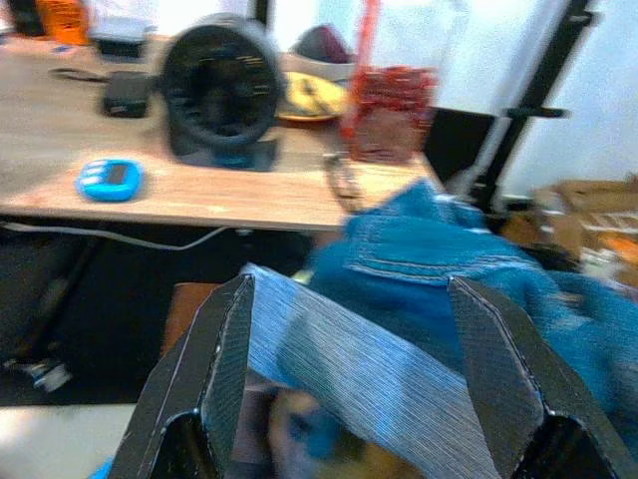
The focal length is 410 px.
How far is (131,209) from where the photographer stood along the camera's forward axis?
467mm

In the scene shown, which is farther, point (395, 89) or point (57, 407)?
point (57, 407)

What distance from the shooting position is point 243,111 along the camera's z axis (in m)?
0.514

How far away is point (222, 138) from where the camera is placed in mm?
523

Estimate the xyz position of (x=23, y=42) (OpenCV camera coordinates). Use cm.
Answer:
(-57.9, -37.1, 77.9)

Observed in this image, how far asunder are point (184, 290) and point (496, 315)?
0.362 meters

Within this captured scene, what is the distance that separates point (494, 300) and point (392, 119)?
53.9 cm

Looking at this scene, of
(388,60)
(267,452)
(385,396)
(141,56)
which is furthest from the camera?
(141,56)

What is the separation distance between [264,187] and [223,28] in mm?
193

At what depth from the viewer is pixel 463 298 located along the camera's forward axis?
10.0cm

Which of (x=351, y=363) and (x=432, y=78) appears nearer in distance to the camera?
(x=351, y=363)

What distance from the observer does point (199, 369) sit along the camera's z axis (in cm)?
7.1

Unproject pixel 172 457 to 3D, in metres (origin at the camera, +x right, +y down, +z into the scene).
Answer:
(-0.023, 0.035, 0.062)

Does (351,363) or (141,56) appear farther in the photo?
(141,56)

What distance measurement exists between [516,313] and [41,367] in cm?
117.1

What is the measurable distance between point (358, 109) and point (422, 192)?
0.979 ft

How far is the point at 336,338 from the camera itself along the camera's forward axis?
13.4 centimetres

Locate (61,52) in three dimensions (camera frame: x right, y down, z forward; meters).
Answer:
(-0.502, -0.350, 0.773)

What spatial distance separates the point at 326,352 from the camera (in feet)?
0.443

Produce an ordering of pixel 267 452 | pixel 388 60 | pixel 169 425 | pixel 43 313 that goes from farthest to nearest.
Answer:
pixel 43 313 > pixel 388 60 > pixel 267 452 > pixel 169 425

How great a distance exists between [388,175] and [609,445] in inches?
22.10

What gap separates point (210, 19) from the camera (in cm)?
48.6

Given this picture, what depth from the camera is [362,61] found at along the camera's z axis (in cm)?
55.3
